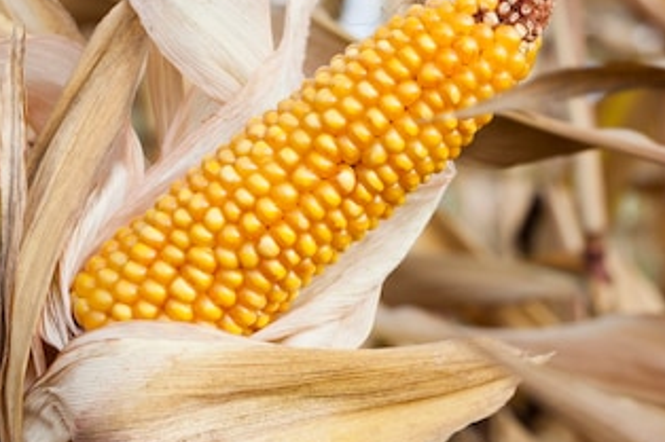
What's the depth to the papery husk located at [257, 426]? Seen from the camera, the papery husk located at [257, 426] lies at a depth of 60.4 cm.
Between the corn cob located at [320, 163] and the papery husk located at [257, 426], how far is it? The distance of the papery husk located at [257, 426] from the corn cob located at [320, 163] is about 8.0 cm.
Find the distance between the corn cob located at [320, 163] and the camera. The z-distance from the camera to the corn cob located at [320, 163] is 61.7 cm.
